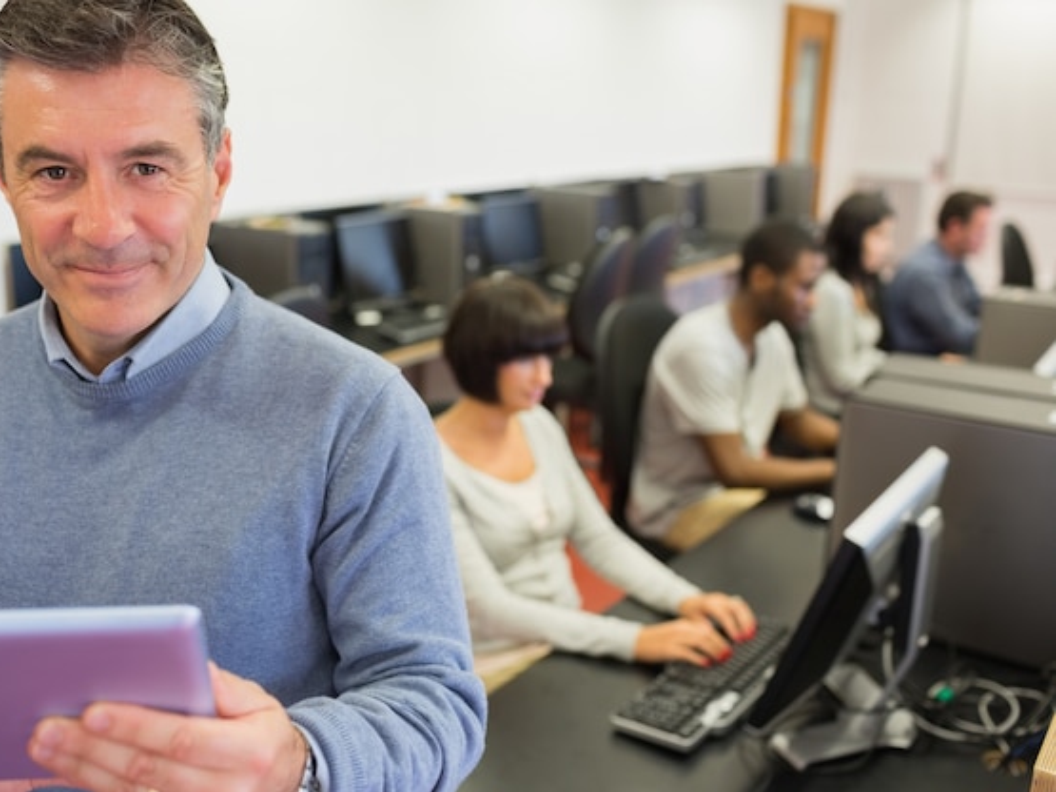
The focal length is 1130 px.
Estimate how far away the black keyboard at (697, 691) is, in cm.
155.5
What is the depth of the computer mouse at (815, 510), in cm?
230.9
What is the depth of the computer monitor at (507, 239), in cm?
505.5
